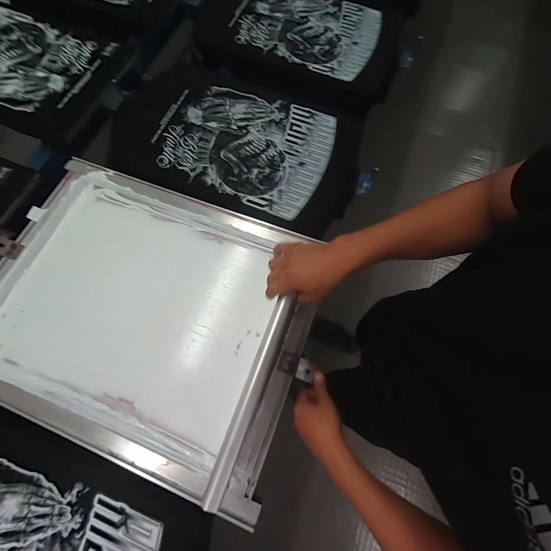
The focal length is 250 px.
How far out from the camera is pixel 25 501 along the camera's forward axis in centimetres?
44.8

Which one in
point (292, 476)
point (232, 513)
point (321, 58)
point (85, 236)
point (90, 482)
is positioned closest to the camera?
point (232, 513)

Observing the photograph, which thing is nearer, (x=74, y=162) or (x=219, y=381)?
(x=219, y=381)

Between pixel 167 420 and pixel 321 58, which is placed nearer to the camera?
pixel 167 420

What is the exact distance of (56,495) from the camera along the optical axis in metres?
0.455

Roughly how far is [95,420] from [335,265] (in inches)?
20.25

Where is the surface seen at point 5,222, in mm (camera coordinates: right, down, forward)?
(-646, -126, 601)

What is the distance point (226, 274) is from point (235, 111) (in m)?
0.489

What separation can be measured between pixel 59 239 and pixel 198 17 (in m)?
0.835

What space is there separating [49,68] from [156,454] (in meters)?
1.077

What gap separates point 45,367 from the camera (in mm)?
521

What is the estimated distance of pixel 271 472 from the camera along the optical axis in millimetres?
1342

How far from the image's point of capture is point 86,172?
627 millimetres

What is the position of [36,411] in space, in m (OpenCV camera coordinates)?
(-0.434, 0.246, 0.456)

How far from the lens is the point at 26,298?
1.805 feet

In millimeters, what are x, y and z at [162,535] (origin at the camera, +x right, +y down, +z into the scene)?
(-201, 463, 446)

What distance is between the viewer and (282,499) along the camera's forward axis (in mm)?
1276

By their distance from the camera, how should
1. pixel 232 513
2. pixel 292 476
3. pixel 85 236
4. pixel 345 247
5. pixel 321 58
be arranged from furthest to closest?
1. pixel 292 476
2. pixel 321 58
3. pixel 85 236
4. pixel 232 513
5. pixel 345 247

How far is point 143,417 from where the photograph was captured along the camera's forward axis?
47.5 cm

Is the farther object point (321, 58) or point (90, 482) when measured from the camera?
point (321, 58)

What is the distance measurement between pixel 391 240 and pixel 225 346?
37.3 cm

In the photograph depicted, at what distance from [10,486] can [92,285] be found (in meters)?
0.389

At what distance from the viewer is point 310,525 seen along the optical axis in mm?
1239
